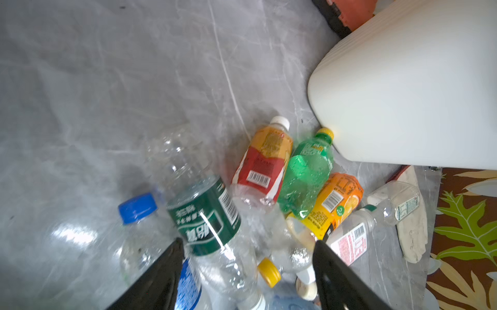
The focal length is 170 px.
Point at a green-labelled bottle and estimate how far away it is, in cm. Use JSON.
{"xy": [311, 160], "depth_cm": 25.2}
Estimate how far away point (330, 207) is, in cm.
26.2
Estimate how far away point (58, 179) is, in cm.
16.6
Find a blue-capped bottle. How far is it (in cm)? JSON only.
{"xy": [151, 235], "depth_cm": 17.0}
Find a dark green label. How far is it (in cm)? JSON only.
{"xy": [207, 221], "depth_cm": 16.8}
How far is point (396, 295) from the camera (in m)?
0.453
